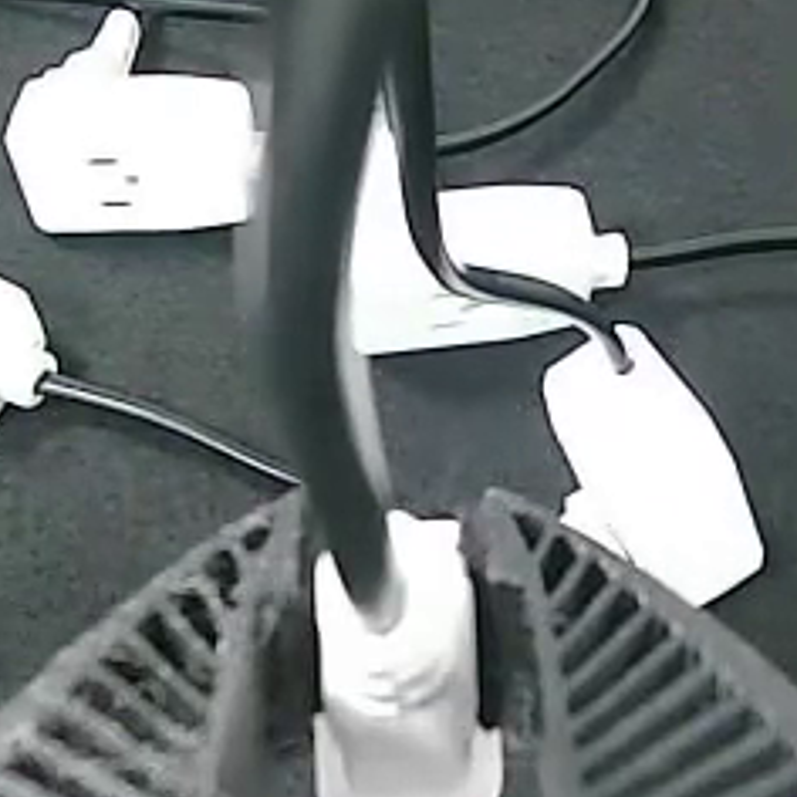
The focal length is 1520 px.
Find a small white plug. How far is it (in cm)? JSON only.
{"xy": [406, 714], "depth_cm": 12.3}
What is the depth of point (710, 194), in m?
0.313
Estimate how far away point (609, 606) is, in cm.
11.8
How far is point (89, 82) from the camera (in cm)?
30.8
